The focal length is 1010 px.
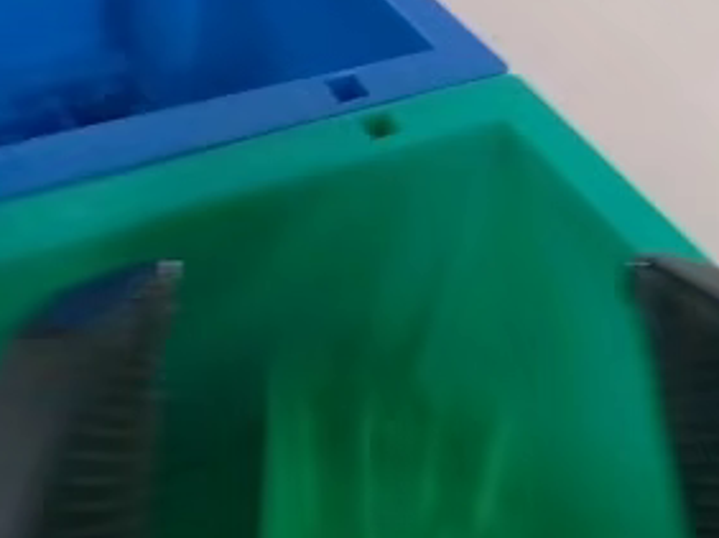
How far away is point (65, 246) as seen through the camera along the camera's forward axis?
145 millimetres

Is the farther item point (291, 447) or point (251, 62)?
point (251, 62)

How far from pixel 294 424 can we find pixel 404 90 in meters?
0.066

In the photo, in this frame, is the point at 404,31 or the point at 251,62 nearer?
the point at 404,31

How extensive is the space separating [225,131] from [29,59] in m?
0.116

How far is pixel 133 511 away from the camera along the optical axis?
0.090 m

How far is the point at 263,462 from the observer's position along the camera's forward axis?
191 mm

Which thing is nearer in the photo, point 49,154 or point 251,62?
point 49,154

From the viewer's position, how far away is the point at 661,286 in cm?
9.5

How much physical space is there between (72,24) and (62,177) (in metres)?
0.121

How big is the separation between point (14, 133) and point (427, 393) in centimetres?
13.3

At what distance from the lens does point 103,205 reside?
0.149 metres

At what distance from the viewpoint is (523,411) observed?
0.625 ft

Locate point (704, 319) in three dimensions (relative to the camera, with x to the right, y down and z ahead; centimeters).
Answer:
(2.9, 0.4, 8.6)

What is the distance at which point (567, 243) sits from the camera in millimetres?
176

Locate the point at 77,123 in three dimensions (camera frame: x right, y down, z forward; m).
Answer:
(-0.074, -0.039, 0.265)

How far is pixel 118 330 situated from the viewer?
0.088 meters
